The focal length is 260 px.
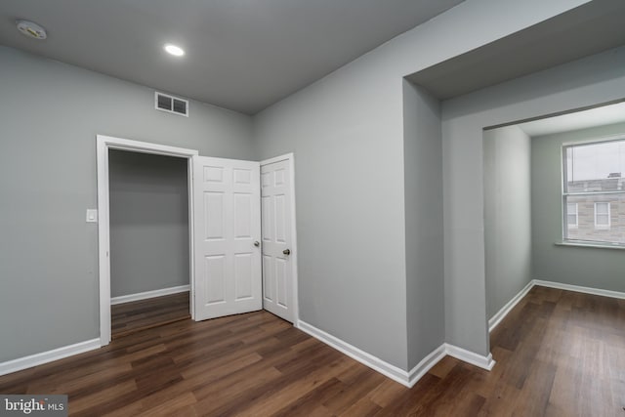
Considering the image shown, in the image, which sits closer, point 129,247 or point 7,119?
point 7,119

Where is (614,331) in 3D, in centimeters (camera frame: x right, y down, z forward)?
(341, 139, 288)

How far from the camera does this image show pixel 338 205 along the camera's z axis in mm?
2674

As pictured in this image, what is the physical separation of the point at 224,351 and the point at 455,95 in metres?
3.43

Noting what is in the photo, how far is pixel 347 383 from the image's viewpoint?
2113 mm

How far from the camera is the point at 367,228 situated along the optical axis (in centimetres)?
240

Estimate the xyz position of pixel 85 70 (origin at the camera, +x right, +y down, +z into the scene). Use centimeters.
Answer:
(-237, -144, 266)

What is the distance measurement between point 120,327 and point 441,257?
3.87m

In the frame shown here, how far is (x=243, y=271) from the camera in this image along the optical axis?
3609mm

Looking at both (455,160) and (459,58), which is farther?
(455,160)

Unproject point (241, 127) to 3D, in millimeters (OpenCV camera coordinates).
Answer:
(-1066, -1221, 3844)

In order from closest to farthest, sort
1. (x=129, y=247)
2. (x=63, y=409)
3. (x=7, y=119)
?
(x=63, y=409) < (x=7, y=119) < (x=129, y=247)

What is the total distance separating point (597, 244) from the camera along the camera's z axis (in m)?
4.16

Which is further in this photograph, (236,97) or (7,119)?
(236,97)

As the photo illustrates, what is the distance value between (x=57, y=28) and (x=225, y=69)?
1.30 metres

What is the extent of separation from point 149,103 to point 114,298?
3.10m

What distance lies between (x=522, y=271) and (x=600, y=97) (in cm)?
330

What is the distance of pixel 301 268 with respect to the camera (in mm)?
3143

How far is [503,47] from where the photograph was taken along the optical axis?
173cm

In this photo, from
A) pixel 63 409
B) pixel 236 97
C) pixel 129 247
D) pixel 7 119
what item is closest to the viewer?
pixel 63 409

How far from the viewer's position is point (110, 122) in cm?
280

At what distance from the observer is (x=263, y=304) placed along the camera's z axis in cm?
374

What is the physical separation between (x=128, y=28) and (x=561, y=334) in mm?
5215
